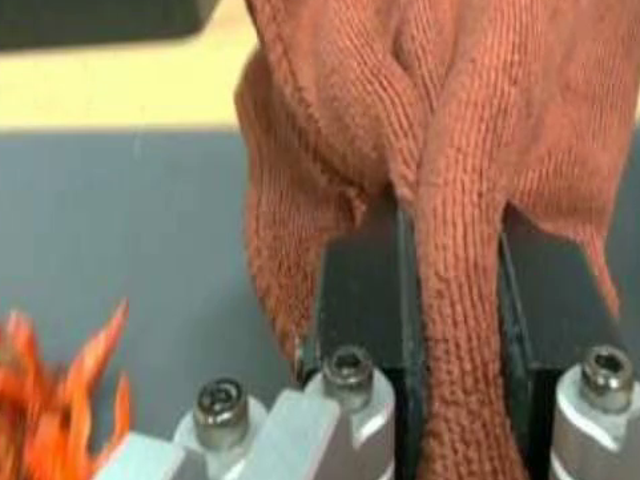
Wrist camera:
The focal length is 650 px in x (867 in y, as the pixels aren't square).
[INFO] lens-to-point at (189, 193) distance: 36.9cm
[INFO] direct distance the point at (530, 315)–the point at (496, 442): 1.5cm
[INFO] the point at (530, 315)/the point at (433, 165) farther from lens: The point at (433, 165)
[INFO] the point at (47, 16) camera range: 53.6cm
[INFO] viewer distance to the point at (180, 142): 40.8cm
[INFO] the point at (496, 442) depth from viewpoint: 9.9cm
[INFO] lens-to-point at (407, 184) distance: 13.1cm
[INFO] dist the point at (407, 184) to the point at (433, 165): 0.7cm
